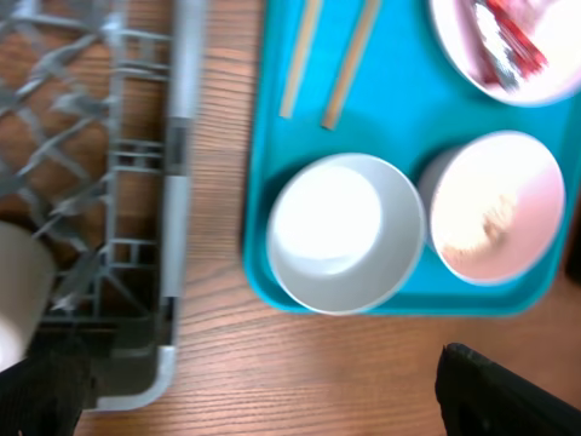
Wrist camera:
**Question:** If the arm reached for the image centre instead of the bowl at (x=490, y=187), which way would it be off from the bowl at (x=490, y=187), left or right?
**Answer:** left

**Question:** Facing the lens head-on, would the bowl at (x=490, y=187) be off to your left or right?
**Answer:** left

